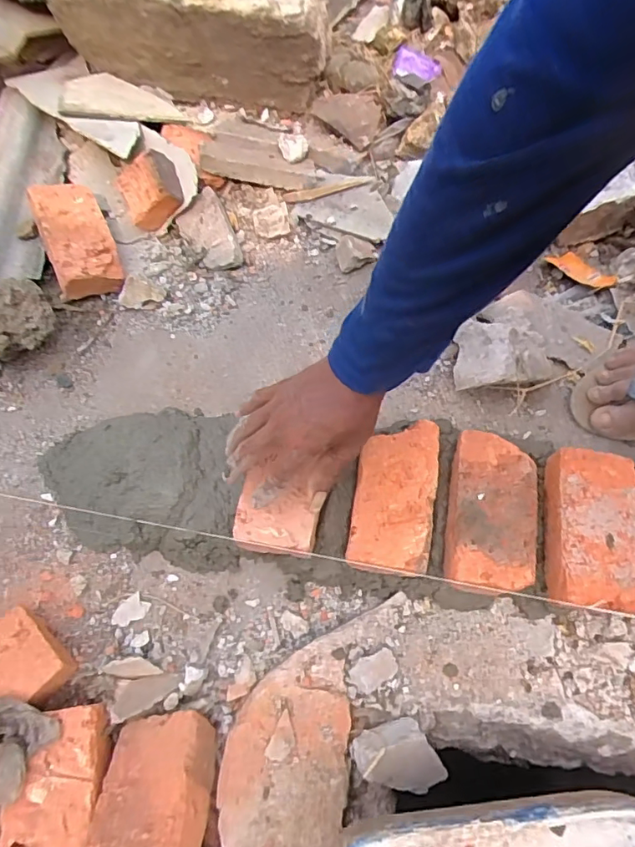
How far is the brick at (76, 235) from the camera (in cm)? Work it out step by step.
Edge pixels: (57, 184), (99, 295)
Physical size ≈ 16.0 cm
Apparent size = √((99 − 57)² + (295 − 184)²) = 119 px
Focal length ≈ 520 px
Depth = focal length × physical size / apparent size = 520 × 16.0 / 119 = 69.9 cm
